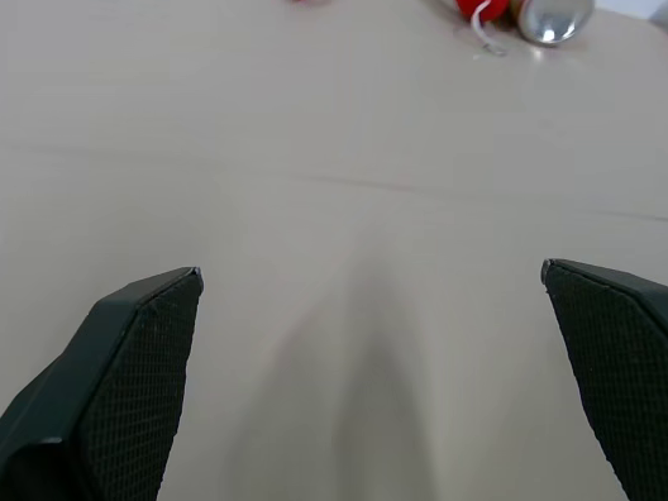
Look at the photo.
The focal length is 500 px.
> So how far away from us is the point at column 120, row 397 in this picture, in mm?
I'd estimate 64mm.
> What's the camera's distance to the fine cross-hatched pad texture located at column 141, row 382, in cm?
It's 7.0cm away.
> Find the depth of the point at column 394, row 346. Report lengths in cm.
Roughly 15.5cm from the viewpoint.
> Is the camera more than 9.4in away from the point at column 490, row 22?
Yep.
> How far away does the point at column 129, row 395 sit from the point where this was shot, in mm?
Roughly 66mm.
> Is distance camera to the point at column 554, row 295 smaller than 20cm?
Yep.
